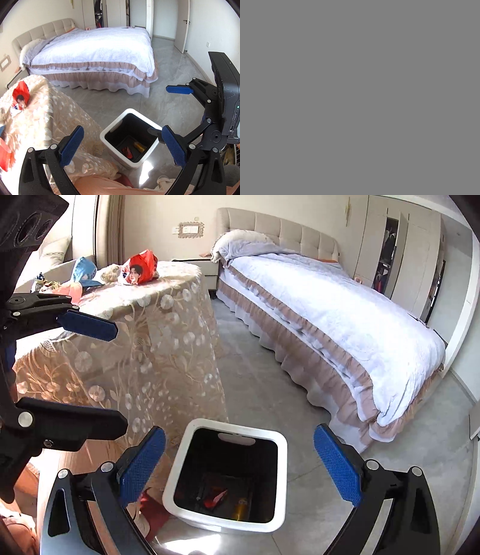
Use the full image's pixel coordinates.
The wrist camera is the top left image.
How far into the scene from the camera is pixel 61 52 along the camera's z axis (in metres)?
0.730

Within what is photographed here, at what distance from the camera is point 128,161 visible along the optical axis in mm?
283

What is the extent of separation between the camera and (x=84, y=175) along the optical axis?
0.137m

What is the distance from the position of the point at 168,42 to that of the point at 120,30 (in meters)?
2.311

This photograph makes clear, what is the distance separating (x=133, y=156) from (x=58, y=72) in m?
1.068

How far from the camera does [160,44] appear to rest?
2218mm

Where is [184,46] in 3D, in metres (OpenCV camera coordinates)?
(1.557, -1.253, 1.713)

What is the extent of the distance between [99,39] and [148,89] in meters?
0.614

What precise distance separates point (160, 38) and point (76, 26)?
2990 mm

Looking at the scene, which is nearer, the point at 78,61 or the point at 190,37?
the point at 78,61

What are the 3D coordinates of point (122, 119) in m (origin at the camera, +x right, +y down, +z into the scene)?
(0.011, 0.100, 0.427)

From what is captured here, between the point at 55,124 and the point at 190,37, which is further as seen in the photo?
the point at 190,37

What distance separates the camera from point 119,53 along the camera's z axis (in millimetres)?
621

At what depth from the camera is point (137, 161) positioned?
11.30 inches

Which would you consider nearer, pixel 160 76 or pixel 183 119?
pixel 183 119

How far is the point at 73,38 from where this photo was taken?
1069mm

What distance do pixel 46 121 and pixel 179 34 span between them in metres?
2.960

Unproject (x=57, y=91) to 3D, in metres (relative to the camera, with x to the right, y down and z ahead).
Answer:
(-0.177, -0.017, 0.229)

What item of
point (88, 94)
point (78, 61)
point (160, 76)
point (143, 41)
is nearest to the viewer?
point (143, 41)

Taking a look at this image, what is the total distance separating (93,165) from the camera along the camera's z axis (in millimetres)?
173

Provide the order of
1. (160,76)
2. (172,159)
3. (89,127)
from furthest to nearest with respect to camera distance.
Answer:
1. (160,76)
2. (172,159)
3. (89,127)

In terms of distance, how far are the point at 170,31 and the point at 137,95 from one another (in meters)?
3.523

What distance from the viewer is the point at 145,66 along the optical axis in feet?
1.960
